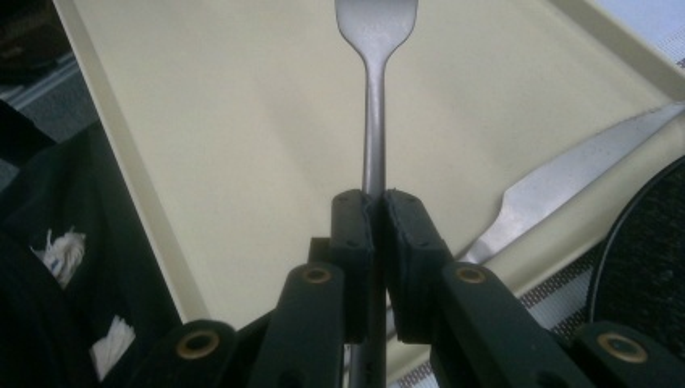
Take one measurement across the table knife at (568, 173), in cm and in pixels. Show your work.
True span ~ 1.9 cm
Edge pixels: (556, 157), (580, 189)
Apparent span = sqrt((580 - 556)**2 + (189 - 157)**2) = 40 px
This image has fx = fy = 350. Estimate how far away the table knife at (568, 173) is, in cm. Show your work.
Distance = focal length * true span / apparent span = 350 * 1.9 / 40 = 16.6 cm
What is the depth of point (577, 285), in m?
0.159
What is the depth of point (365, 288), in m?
0.076
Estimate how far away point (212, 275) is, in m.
0.191
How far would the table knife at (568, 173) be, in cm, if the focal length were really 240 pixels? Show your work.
Distance = focal length * true span / apparent span = 240 * 1.9 / 40 = 11.4 cm
